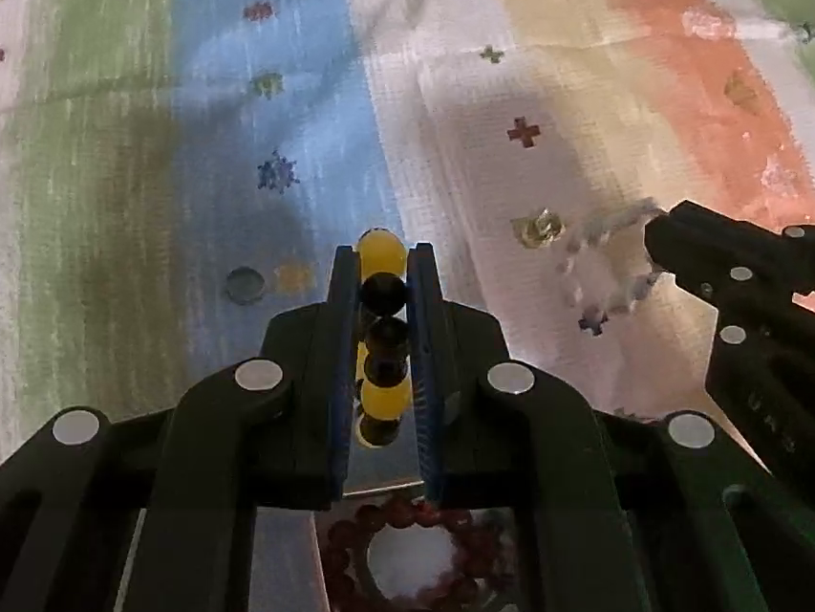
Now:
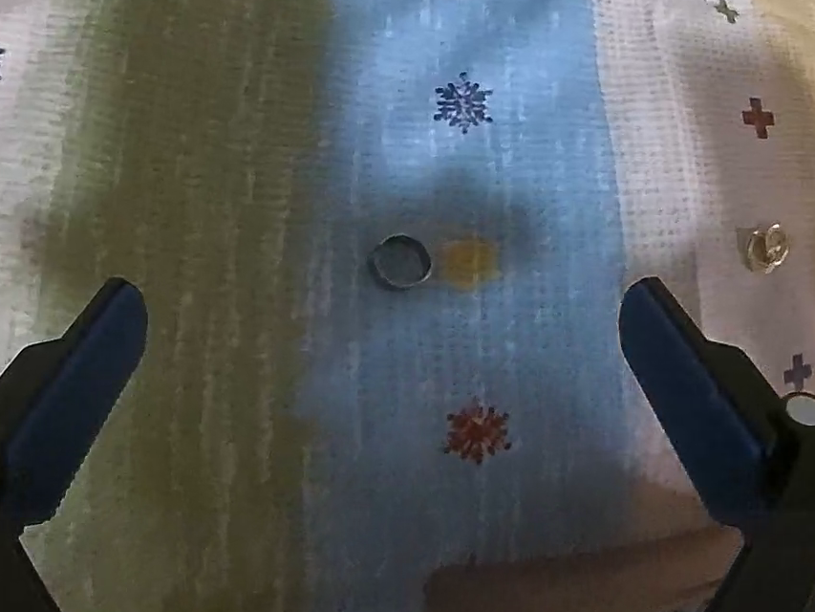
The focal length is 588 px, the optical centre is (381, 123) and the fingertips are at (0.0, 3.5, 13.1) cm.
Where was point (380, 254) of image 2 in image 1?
[231, 282]
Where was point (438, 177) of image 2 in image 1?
[266, 225]
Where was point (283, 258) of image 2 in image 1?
[170, 292]
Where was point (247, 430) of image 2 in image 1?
[162, 404]
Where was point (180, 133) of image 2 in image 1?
[93, 225]
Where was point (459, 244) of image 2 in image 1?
[285, 267]
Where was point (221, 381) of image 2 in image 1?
[140, 375]
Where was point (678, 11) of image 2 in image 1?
[443, 68]
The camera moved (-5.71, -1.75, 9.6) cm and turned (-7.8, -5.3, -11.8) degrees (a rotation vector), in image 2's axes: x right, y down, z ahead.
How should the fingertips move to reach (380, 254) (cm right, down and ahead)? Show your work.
In image 1: (231, 282)
Lens distortion: too large to triangulate
Depth ≈ 18.7 cm
Right of the camera = (x − centre x) × depth / focal length = (380 − 381) × 18.7 / 588 = 0.0 cm
Down from the camera = (y − centre y) × depth / focal length = (254 − 123) × 18.7 / 588 = 4.2 cm
From the fingertips = (right, down, depth) − fingertips = (0.0, 4.2, 18.7) − (0.0, 3.5, 13.1) = (0.0, 0.7, 5.6) cm
Between the fingers? no
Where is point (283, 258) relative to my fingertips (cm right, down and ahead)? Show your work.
In image 1: (170, 292)
Lens distortion: too large to triangulate
Depth ≈ 18.1 cm
Right of the camera ≈ -3.1 cm
Down from the camera ≈ 4.3 cm
From the fingertips = (right, down, depth) − fingertips = (-3.1, 4.3, 18.1) − (0.0, 3.5, 13.1) = (-3.1, 0.8, 5.0) cm
Between the fingers? no
